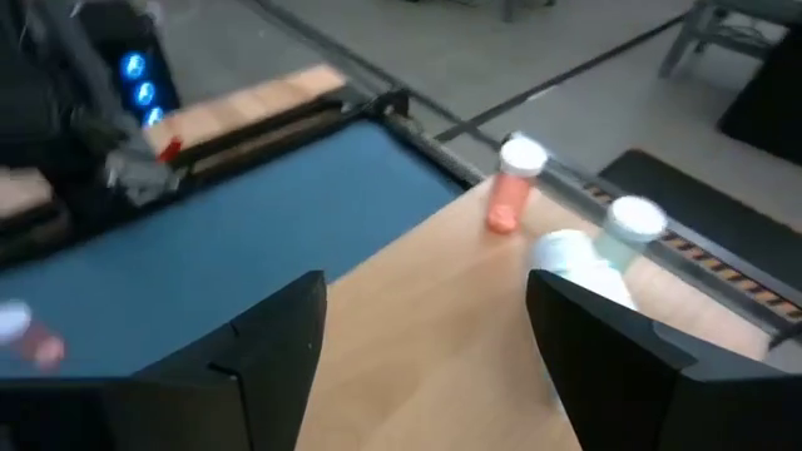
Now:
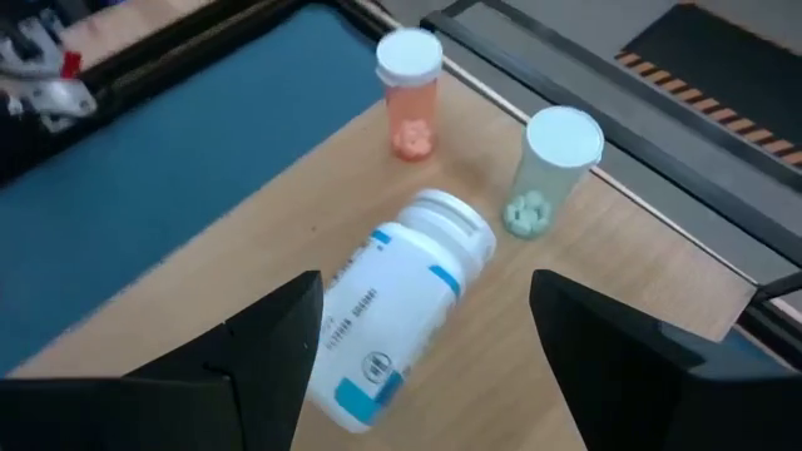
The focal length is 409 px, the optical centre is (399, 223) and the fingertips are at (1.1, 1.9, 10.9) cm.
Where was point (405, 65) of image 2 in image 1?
[521, 162]
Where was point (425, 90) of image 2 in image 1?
[527, 181]
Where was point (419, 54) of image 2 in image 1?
[531, 156]
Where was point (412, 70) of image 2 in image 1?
[526, 166]
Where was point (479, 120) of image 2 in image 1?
[545, 209]
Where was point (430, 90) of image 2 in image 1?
[529, 182]
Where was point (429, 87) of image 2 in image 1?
[530, 179]
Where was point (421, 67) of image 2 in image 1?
[532, 164]
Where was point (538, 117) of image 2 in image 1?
[619, 201]
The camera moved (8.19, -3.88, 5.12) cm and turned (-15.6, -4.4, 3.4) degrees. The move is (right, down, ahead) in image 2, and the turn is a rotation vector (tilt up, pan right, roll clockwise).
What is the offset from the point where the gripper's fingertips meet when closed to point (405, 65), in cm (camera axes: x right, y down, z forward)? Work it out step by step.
Match in image 1: (521, 162)
Lens distortion: small
With the camera's turn undone = (521, 162) rotated by (15.6, 4.4, -3.4) degrees = (561, 27)
Parallax in x = 561 − 405 = 156 px
Pixels from centre = 561 − 399 = 162 px
Depth = (focal length × move right − pixels from centre × move ahead) / parallax = (409 × 8.19 − 162 × 5.12) / 156 = (3349.71 − 829.44) / 156 = 2520.27 / 156 = 16.2 cm
Right of the camera = (x − centre x) × depth / focal length = (405 − 399) × 16.2 / 409 = 0.2 cm
Down from the camera = (y − centre y) × depth / focal length = (65 − 223) × 16.2 / 409 = -6.3 cm
From the fingertips = (right, down, depth) − fingertips = (0.2, -6.3, 16.2) − (1.1, 1.9, 10.9) = (-0.9, -8.2, 5.3) cm
Between the fingers? no
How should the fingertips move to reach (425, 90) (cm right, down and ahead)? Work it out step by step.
Match in image 1: (527, 181)
Lens distortion: small
With the camera's turn undone = (527, 181) rotated by (15.6, 4.4, -3.4) degrees = (567, 50)
Parallax in x = 567 − 425 = 142 px
Pixels from centre = 567 − 399 = 168 px
Depth = (focal length × move right − pixels from centre × move ahead) / parallax = (409 × 8.19 − 168 × 5.12) / 142 = (3349.71 − 860.16) / 142 = 2489.55 / 142 = 17.5 cm
Right of the camera = (x − centre x) × depth / focal length = (425 − 399) × 17.5 / 409 = 1.1 cm
Down from the camera = (y − centre y) × depth / focal length = (90 − 223) × 17.5 / 409 = -5.7 cm
From the fingertips = (right, down, depth) − fingertips = (1.1, -5.7, 17.5) − (1.1, 1.9, 10.9) = (0.0, -7.6, 6.6) cm
Between the fingers? no
